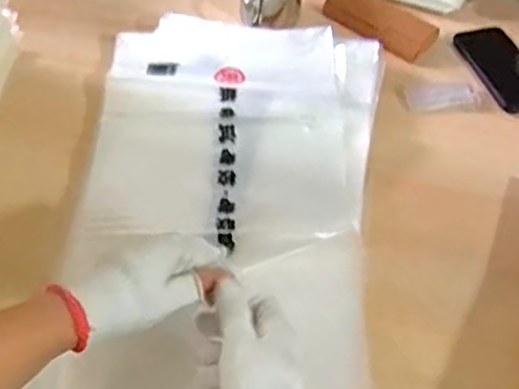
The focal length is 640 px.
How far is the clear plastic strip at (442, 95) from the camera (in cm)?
81.1
